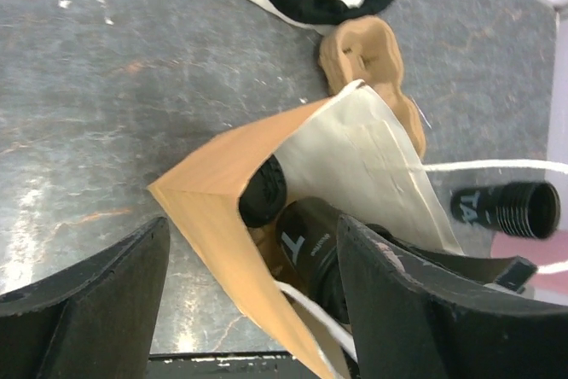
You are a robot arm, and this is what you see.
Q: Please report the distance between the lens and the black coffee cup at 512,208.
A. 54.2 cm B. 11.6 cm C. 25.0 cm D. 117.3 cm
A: A
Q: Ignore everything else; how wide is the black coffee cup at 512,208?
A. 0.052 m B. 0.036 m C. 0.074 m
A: C
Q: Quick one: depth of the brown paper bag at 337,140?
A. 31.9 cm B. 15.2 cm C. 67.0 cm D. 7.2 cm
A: A
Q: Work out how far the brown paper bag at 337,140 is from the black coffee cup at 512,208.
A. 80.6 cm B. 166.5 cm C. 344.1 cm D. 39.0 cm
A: D
